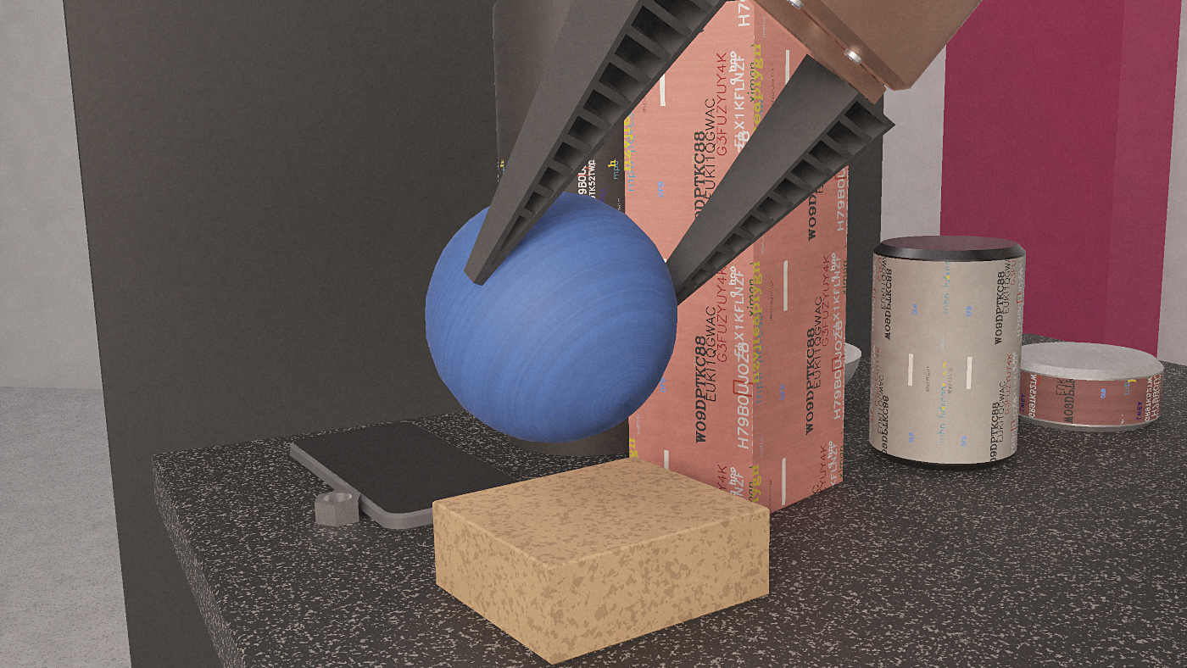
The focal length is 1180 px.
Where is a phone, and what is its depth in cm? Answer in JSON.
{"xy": [396, 470], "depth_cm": 57.9}
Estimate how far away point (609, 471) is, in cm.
48.3
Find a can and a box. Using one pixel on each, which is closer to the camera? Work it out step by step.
Can: at (946, 351), depth ≈ 57.2 cm
Box: at (599, 554), depth ≈ 39.5 cm
Compare the depths: 39.5 < 57.2
Answer: box
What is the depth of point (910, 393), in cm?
58.4
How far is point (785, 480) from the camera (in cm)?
53.5
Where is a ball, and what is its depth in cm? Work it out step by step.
Location: (554, 324)
Edge pixels: (428, 343), (674, 295)
Size in pixels = √((674 − 428)² + (343 − 295)²) = 251 px
True size ≈ 6.4 cm
Distance = focal length × true size / size in pixels = 1180 × 6.4 / 251 = 30.1 cm
